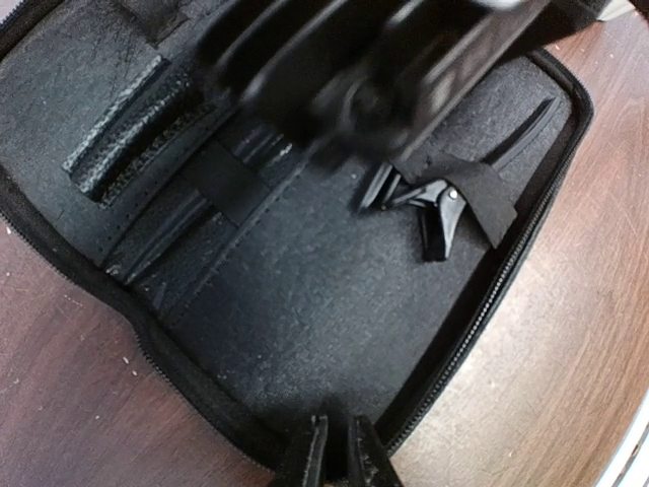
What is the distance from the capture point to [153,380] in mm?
106

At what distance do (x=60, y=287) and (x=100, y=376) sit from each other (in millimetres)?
41

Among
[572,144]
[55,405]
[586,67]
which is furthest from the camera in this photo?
[586,67]

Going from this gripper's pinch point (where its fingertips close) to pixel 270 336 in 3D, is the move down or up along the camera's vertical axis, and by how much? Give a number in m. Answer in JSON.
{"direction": "up", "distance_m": 0.026}

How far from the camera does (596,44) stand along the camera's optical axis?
0.540 ft

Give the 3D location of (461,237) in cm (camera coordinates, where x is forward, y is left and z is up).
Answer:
(11.6, -4.6, 0.6)

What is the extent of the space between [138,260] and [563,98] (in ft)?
0.672

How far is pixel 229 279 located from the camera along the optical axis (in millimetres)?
110

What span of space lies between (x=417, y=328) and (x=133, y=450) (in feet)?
0.381

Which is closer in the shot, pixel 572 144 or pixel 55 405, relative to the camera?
pixel 55 405

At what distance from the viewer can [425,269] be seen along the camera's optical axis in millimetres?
114

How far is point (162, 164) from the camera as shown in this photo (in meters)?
0.108

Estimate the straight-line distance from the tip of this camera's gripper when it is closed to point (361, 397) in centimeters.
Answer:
1.6

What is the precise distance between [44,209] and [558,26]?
0.173 meters

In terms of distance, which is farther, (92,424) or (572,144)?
(572,144)

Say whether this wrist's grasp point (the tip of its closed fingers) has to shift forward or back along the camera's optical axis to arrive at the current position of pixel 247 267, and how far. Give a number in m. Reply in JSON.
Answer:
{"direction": "forward", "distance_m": 0.018}

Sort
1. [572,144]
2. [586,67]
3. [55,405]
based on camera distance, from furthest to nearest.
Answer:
[586,67] > [572,144] > [55,405]

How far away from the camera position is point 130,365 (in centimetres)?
10.7

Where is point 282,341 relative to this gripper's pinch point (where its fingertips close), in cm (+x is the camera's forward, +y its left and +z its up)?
(1.4, 1.8, 2.5)

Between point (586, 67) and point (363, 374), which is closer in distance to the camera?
point (363, 374)

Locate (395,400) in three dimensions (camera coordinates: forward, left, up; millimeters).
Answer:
(106, -21, -49)

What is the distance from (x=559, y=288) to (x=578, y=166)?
6.6cm

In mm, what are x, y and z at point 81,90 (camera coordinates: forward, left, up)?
(91, 92, 59)

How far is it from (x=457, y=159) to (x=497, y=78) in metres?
0.058

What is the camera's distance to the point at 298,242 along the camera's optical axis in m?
0.113

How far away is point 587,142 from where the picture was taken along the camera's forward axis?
0.141 meters

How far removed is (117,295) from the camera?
10.3 cm
